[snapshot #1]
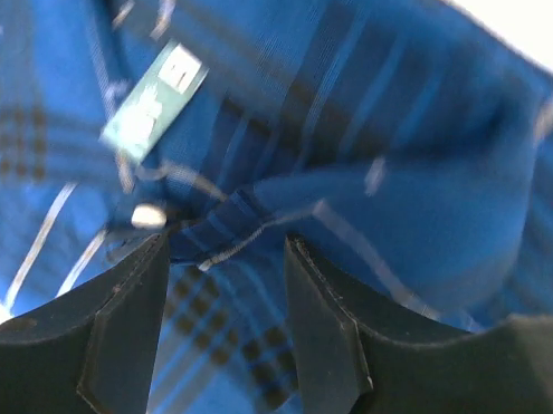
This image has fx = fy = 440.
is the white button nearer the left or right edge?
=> Left
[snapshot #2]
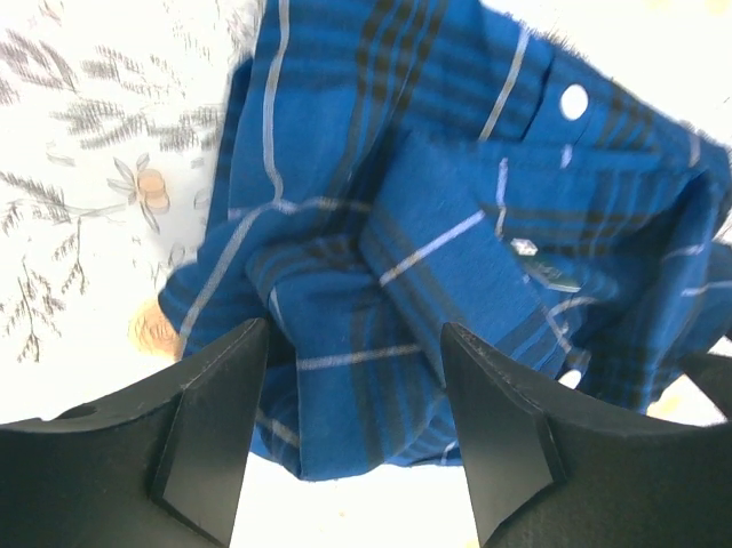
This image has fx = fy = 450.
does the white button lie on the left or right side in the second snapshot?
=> Right
